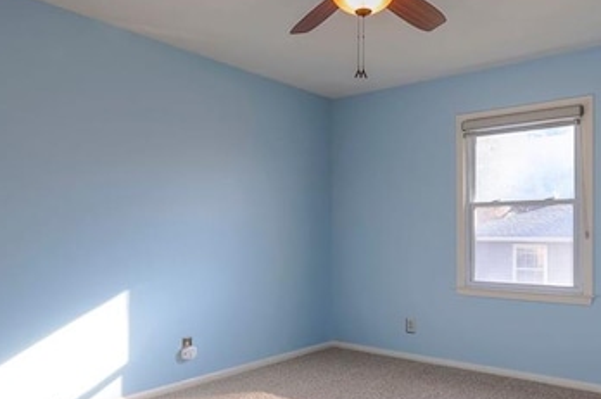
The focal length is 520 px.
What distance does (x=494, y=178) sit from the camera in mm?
4065

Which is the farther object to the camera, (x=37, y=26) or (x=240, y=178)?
(x=240, y=178)

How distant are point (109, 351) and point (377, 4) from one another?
2639 millimetres

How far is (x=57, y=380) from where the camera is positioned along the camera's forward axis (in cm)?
314

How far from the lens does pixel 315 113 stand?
498 centimetres

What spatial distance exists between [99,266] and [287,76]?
2155 mm

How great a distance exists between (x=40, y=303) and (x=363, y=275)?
105 inches

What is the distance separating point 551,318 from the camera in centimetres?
361

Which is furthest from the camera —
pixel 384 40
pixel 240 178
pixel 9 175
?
pixel 240 178

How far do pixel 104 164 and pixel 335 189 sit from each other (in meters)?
2.26

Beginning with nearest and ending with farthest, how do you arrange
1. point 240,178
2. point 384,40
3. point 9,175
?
point 9,175 < point 384,40 < point 240,178

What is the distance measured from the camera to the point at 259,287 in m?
4.39

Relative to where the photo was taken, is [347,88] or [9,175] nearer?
[9,175]

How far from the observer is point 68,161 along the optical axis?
3.27 m

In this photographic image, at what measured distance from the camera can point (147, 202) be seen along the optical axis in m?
3.67

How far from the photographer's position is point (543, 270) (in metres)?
3.73

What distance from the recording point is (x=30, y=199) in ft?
10.2

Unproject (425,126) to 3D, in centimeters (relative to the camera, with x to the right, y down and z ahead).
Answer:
(109, -62, 443)

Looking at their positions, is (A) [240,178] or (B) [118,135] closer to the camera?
(B) [118,135]

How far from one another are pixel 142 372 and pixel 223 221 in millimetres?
1244

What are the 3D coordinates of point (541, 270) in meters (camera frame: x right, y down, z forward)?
(1.83, 0.54, 3.74)

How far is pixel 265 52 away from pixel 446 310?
2.49 meters

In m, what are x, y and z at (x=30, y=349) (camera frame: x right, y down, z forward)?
(-1.50, 0.85, 3.03)
